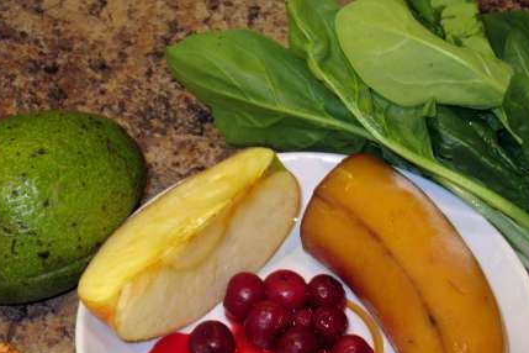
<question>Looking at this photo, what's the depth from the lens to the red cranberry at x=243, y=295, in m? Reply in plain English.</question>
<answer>The red cranberry at x=243, y=295 is at a depth of 0.406 m.</answer>
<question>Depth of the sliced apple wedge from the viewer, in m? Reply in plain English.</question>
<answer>In camera coordinates, the sliced apple wedge has a depth of 0.396 m.</answer>
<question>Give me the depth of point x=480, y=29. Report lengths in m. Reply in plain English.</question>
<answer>Point x=480, y=29 has a depth from the camera of 0.420 m.</answer>
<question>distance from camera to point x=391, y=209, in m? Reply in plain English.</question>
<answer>Point x=391, y=209 lies at roughly 0.402 m from the camera.</answer>
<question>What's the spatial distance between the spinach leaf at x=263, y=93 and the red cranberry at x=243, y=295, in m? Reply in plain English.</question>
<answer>The distance separating the spinach leaf at x=263, y=93 and the red cranberry at x=243, y=295 is roughly 0.064 m.</answer>
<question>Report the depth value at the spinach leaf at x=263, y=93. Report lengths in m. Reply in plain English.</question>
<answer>The spinach leaf at x=263, y=93 sits 0.419 m from the camera.</answer>
